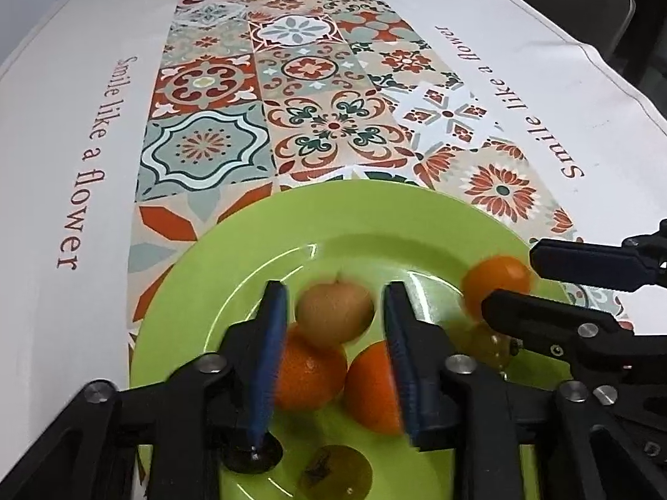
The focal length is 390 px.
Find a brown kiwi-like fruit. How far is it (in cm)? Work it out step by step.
Location: (334, 312)
Opposite edges: (296, 322), (373, 302)
Apparent size = sqrt((373 - 296)^2 + (322 - 302)^2) = 80 px
Real size: about 2.5 cm
Distance = focal length * real size / apparent size = 390 * 2.5 / 80 = 12.2 cm
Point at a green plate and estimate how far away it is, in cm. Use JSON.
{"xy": [365, 231], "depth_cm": 20.8}
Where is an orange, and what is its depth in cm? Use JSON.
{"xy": [369, 392], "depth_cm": 13.2}
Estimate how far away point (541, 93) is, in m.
0.35
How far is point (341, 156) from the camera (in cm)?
26.6
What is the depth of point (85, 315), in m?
0.18
